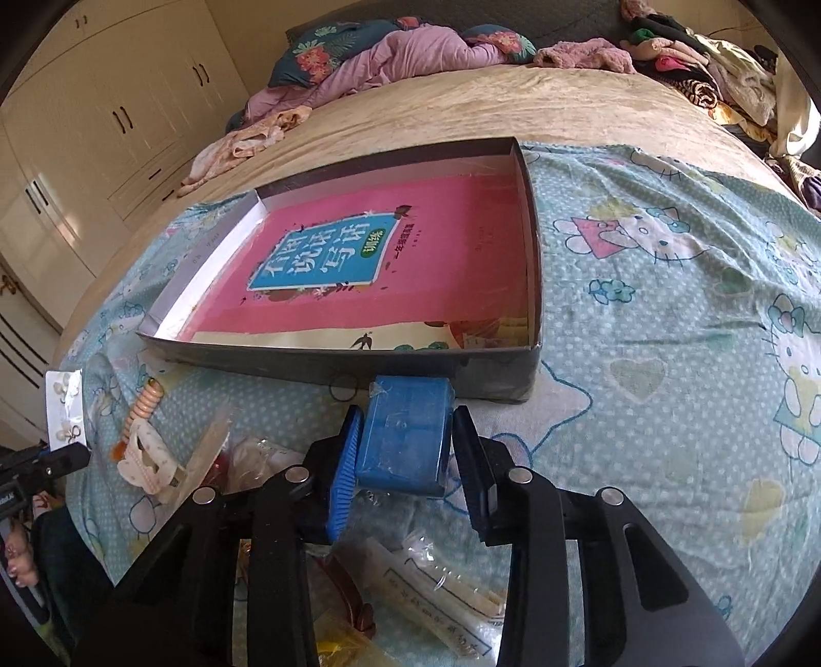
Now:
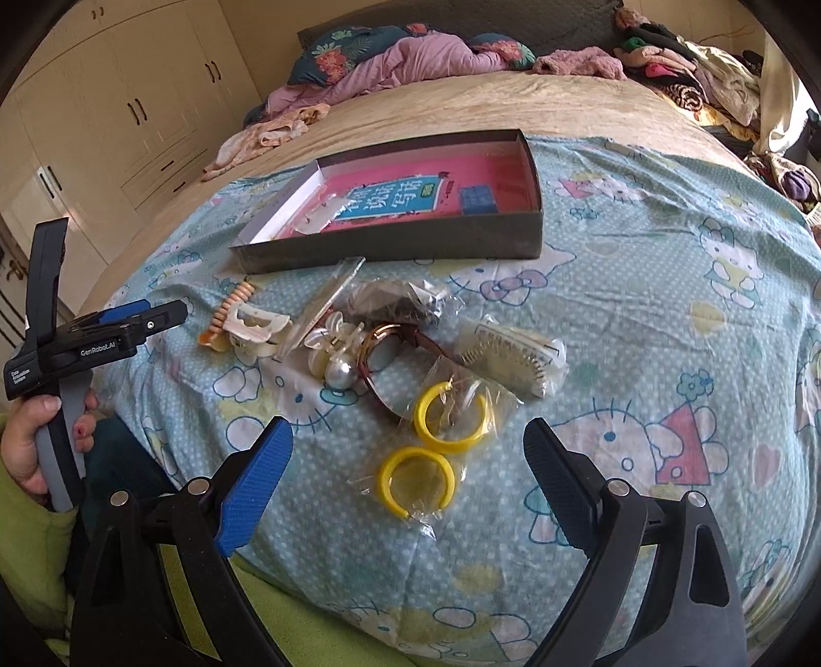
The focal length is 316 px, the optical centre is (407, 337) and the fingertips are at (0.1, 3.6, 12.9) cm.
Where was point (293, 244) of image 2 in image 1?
[188, 349]
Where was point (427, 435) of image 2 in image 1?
out of view
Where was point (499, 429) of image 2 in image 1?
out of view
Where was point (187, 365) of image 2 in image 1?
[111, 475]
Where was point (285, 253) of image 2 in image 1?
[185, 354]
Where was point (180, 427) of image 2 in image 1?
[113, 544]
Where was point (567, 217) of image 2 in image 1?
[585, 302]
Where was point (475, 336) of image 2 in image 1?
[385, 584]
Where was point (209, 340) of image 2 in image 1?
[120, 458]
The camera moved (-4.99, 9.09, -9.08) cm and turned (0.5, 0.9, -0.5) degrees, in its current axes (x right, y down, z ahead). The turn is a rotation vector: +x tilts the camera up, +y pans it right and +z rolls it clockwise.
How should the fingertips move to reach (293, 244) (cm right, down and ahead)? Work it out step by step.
Same point in image 1: (188, 349)
Lens distortion: too large to triangulate
Depth ≈ 26.0 cm
Right of the camera ≈ -10.2 cm
Down from the camera ≈ -8.3 cm
From the fingertips = (right, down, depth) - fingertips = (-10.2, -8.3, 26.0) - (0.1, 3.6, 12.9) = (-10.3, -11.9, 13.1) cm
Is that point where the fingertips would close? no
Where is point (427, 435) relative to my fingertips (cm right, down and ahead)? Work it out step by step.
Same point in image 1: out of view, so can't triangulate
Depth ≈ 14.4 cm
Right of the camera ≈ 0.9 cm
Down from the camera ≈ 4.7 cm
From the fingertips = (right, down, depth) - fingertips = (0.9, 4.7, 14.4) - (0.1, 3.6, 12.9) = (0.8, 1.1, 1.5) cm
Is that point where the fingertips would close? maybe
